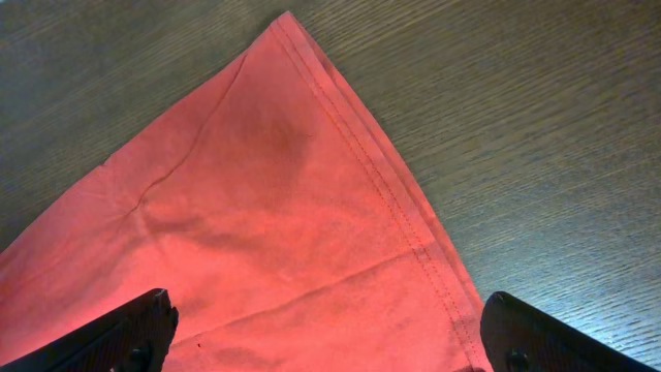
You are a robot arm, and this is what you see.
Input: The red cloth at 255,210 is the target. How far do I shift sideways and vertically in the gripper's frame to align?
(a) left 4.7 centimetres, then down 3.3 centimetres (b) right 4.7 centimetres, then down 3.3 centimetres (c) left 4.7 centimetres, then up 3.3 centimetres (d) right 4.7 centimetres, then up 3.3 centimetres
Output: a
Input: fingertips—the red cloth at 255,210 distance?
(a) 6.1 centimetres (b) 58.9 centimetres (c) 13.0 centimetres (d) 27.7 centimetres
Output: c
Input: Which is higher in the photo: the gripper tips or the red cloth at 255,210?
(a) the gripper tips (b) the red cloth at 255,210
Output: b
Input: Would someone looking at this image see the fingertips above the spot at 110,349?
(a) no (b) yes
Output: b
